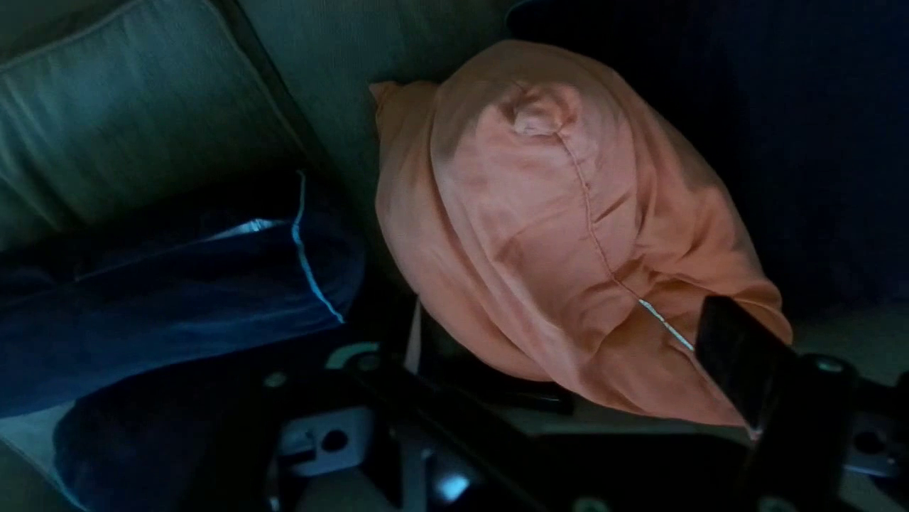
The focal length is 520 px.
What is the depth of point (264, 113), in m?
0.53
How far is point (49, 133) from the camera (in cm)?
52.6
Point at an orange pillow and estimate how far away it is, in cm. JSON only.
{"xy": [563, 230], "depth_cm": 36.8}
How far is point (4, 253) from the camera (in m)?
0.50
